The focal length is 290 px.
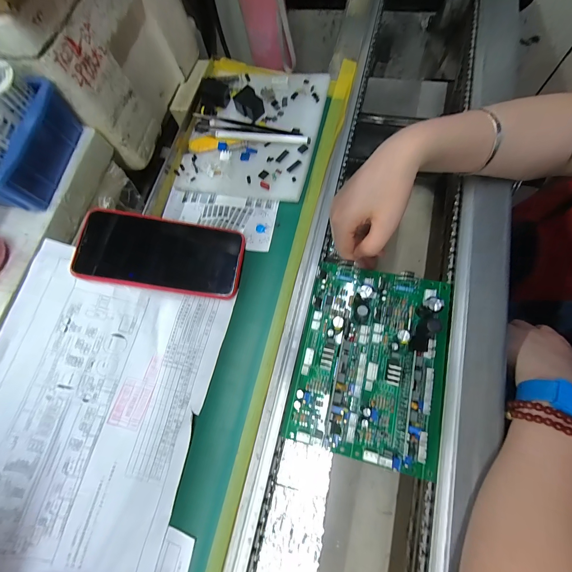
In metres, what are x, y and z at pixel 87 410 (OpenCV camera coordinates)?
(-0.184, 0.116, 0.268)

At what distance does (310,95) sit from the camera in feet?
1.181

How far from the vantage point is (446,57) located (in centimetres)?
54.2

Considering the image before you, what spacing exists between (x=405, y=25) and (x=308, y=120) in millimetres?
361

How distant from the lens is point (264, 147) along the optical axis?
34.7cm

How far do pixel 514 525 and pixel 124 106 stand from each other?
22.23 inches

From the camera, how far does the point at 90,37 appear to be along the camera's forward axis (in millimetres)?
316

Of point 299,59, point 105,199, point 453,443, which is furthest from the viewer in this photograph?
point 299,59

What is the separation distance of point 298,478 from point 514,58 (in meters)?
0.778

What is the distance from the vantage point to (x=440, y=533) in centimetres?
23.0

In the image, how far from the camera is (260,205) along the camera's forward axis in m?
0.335

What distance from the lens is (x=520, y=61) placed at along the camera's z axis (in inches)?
20.97

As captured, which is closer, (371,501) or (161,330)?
(161,330)

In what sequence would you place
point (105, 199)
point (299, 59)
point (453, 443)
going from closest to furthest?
point (453, 443) < point (105, 199) < point (299, 59)

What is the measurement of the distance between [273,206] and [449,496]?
31.5 cm

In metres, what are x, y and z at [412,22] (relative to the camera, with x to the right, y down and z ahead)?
(0.222, -0.460, 0.506)

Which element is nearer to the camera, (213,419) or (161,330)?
(213,419)

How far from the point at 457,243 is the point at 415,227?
12.9 centimetres

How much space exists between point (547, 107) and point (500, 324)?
21.0 centimetres

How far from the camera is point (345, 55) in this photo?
0.390 m

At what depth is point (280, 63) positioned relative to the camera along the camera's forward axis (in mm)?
475

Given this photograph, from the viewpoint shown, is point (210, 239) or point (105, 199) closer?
point (210, 239)

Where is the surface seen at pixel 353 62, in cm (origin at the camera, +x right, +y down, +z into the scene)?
(8.9, -29.3, 37.9)
